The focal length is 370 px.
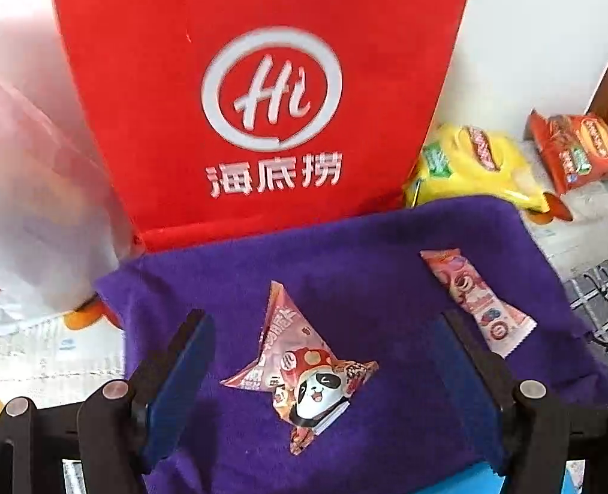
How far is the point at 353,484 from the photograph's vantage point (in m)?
0.20

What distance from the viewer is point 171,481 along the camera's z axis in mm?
177

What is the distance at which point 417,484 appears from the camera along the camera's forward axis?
0.18 m

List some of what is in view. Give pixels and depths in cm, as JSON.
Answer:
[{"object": "red paper bag", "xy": [264, 73], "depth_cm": 19.0}, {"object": "purple towel", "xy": [330, 271], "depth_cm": 30.4}, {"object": "crumpled panda-print packet", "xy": [306, 372], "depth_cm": 21.0}, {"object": "long pink packet", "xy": [480, 301], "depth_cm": 26.1}]

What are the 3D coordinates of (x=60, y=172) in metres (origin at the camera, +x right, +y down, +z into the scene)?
(-0.173, -0.049, 0.217)

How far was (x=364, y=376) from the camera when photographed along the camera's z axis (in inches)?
8.76

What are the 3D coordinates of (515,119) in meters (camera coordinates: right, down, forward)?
(0.297, -0.175, 0.435)

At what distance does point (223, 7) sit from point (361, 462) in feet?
0.92

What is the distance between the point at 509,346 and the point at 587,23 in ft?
1.49

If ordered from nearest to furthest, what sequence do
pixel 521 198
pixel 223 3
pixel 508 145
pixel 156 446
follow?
pixel 156 446 → pixel 223 3 → pixel 521 198 → pixel 508 145

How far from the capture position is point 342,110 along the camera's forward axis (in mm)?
223

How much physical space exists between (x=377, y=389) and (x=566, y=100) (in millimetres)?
516

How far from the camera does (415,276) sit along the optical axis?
0.31 meters

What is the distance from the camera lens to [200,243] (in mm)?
286

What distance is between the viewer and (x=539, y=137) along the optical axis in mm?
416

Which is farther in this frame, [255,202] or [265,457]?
[255,202]

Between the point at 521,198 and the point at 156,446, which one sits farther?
the point at 521,198

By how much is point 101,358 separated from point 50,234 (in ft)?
0.35
